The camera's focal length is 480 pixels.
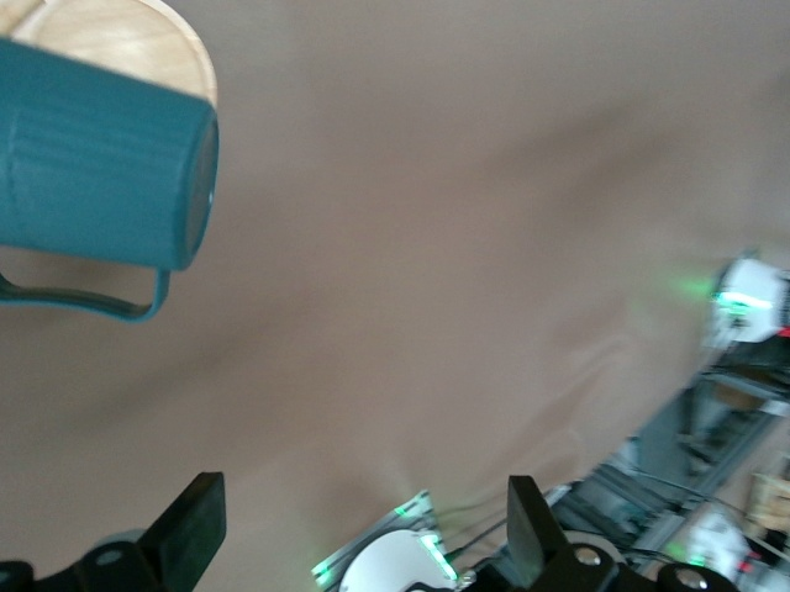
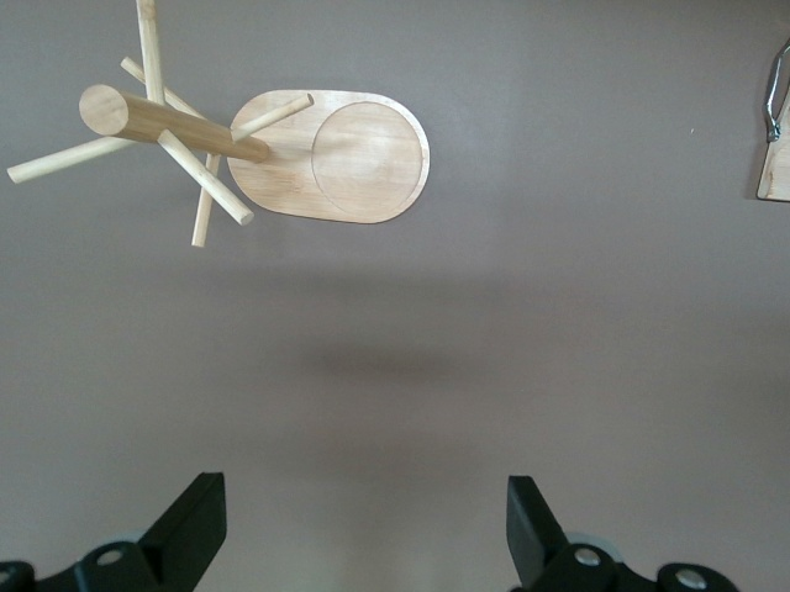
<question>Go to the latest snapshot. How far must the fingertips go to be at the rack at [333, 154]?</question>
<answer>41.3 cm</answer>
